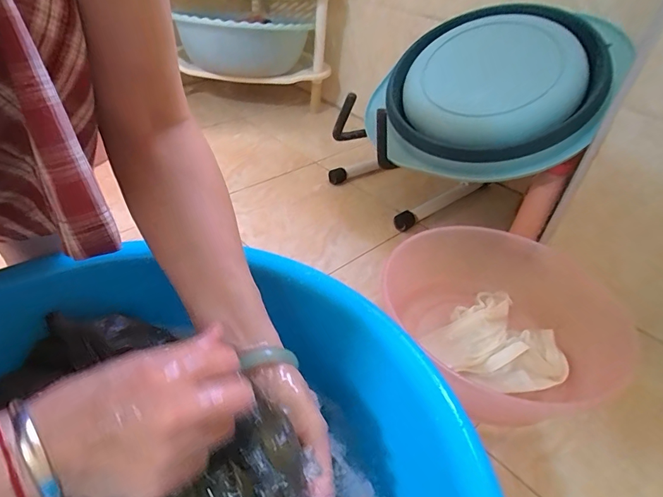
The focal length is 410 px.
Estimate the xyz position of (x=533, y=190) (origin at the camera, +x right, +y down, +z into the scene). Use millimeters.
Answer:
(340, -98, 697)

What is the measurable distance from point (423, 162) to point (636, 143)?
273mm

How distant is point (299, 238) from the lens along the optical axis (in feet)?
2.414

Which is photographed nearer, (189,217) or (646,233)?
(189,217)

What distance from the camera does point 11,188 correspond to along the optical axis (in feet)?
0.898

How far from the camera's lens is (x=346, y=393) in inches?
14.52

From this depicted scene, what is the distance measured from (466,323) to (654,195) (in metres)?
0.294

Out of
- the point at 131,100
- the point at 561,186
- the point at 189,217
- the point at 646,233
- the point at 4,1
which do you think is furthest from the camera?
the point at 561,186

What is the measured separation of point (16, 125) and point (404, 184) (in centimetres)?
77.8

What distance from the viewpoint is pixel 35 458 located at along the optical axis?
0.211 meters

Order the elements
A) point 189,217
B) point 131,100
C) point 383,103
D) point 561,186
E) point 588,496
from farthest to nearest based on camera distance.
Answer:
point 383,103, point 561,186, point 588,496, point 189,217, point 131,100

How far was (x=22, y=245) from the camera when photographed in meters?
0.402

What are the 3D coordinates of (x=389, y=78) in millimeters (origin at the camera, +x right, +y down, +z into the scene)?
(106, -310, 751)

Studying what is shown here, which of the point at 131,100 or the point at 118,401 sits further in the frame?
the point at 131,100

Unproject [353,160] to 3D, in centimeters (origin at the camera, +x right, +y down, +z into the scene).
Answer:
(5.4, -21.7, 100.8)

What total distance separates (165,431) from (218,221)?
0.165 meters

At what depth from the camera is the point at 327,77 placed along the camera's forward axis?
1.161m

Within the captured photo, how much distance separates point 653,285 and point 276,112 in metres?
0.948

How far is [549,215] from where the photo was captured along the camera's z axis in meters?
0.670

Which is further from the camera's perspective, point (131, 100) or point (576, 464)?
point (576, 464)

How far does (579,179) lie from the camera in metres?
0.605

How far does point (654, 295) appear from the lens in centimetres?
60.0

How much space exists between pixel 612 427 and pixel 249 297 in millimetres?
460
